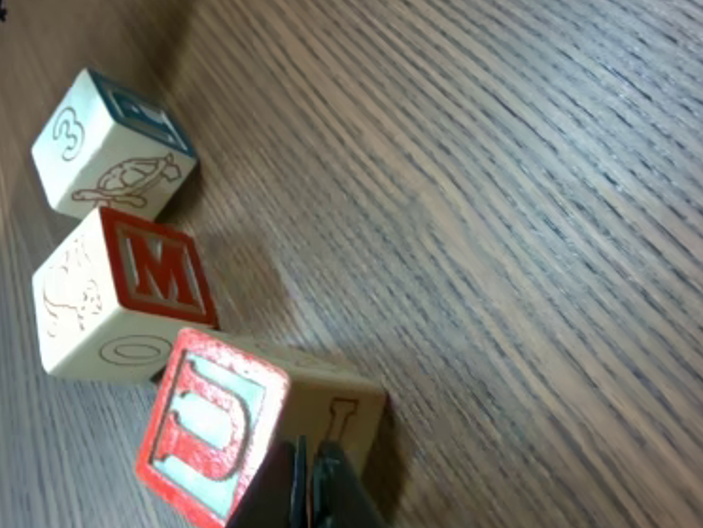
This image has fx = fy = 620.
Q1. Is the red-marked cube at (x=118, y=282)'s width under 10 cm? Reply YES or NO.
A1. YES

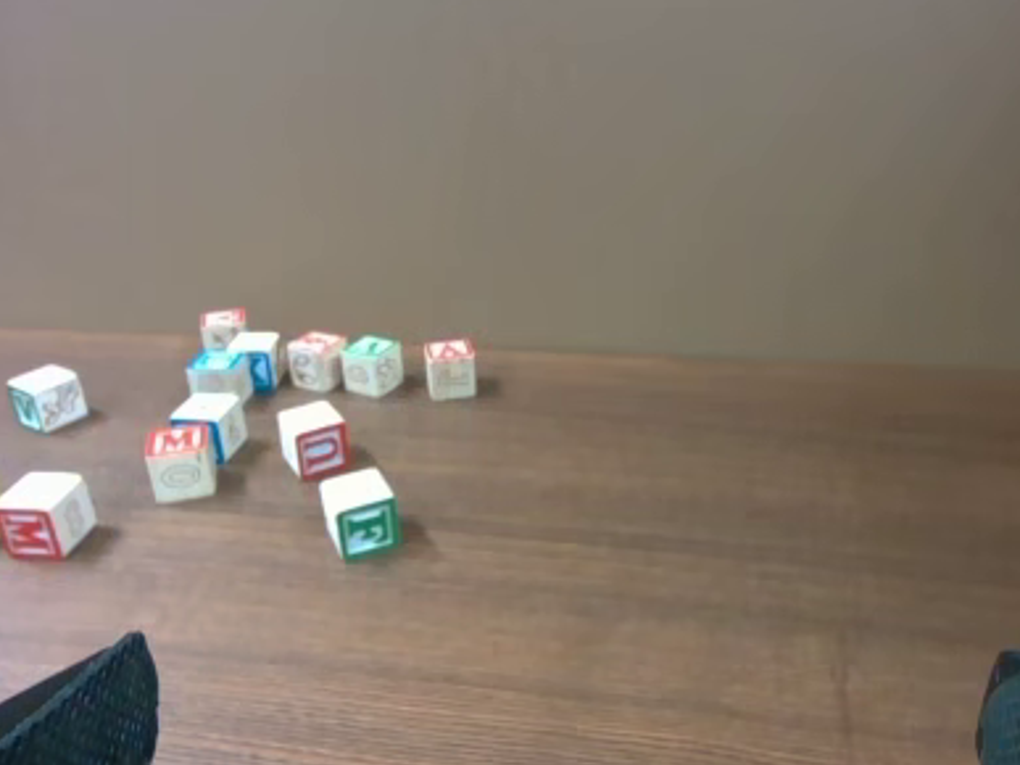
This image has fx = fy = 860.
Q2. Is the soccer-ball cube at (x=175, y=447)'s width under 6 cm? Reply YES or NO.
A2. YES

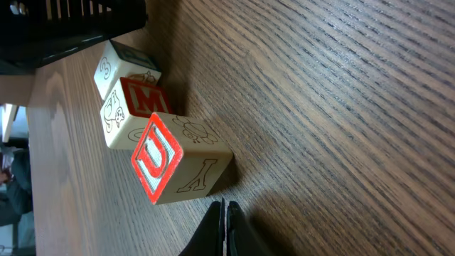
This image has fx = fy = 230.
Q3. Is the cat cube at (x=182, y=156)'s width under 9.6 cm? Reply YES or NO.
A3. YES

